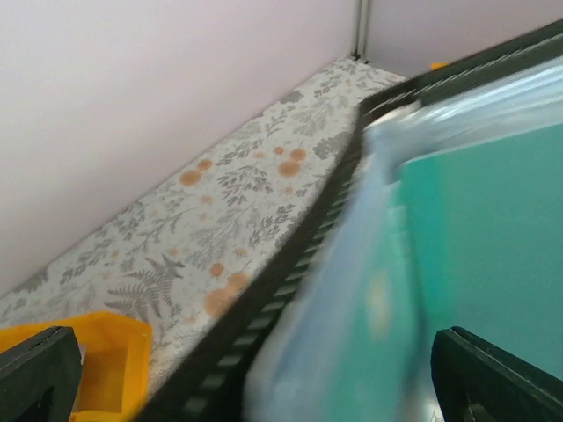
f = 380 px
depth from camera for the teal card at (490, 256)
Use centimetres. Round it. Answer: The teal card at (490, 256) lies at roughly 10 centimetres from the camera.
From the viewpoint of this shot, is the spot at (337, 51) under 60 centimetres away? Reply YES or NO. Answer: NO
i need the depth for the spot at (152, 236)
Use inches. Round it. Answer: The spot at (152, 236) is at a depth of 24 inches.
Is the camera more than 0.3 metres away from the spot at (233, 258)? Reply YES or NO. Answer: YES
